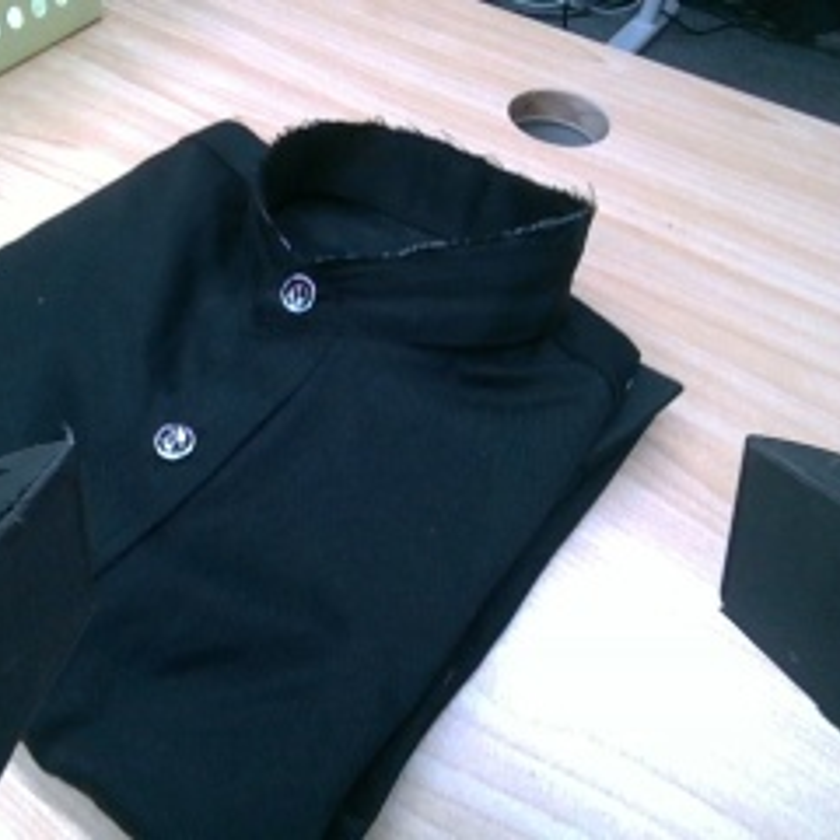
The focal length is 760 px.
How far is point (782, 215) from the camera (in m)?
0.336
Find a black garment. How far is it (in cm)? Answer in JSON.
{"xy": [302, 341], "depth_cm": 23.3}
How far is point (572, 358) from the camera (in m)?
0.237
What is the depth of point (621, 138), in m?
0.363
